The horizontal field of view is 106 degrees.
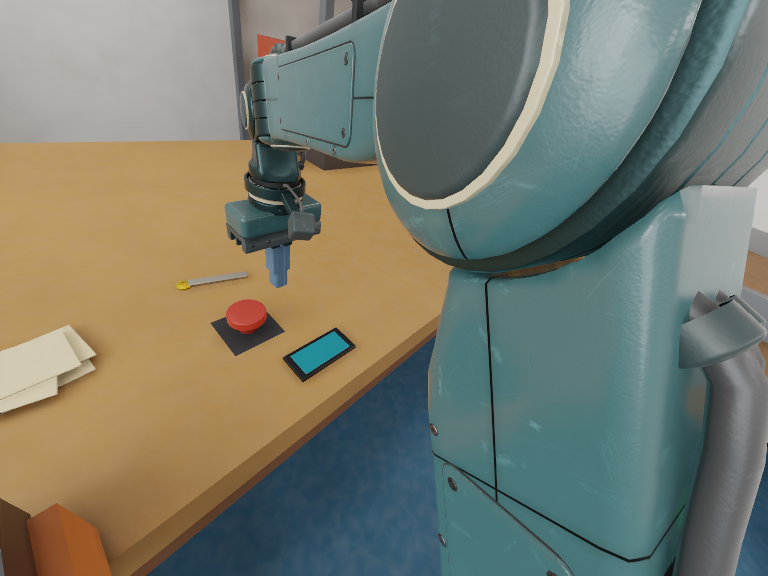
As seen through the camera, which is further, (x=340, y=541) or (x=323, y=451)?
(x=323, y=451)

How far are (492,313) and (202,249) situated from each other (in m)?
0.91

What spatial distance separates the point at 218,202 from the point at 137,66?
246.3cm

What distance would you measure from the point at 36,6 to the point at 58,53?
24.1cm

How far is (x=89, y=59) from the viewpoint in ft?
7.09

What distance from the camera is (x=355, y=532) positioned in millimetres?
1077

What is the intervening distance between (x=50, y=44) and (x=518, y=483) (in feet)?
11.45

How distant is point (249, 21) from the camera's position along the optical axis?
2412 mm

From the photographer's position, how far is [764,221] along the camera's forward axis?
249.8cm

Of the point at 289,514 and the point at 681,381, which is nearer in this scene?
the point at 681,381

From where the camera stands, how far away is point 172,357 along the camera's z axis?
0.54 metres

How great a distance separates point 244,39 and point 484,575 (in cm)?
344.2

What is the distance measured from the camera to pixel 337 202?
122.0 centimetres

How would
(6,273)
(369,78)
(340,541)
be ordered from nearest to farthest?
(369,78) → (6,273) → (340,541)

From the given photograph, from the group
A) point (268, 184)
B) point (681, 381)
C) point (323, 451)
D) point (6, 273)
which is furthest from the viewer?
point (323, 451)

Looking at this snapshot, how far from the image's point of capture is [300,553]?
1.00 metres

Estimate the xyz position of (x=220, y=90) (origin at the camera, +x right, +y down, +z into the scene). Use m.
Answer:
(-1.601, -1.934, 2.842)

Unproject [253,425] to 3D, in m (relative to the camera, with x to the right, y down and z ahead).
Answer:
(-0.216, 0.228, 0.481)

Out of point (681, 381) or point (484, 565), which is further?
point (484, 565)

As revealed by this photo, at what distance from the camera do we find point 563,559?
0.06m

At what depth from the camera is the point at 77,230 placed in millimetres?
754

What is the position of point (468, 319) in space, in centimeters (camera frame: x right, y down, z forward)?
(2.2, 0.8, 7.4)

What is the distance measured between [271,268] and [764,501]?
268.5 centimetres
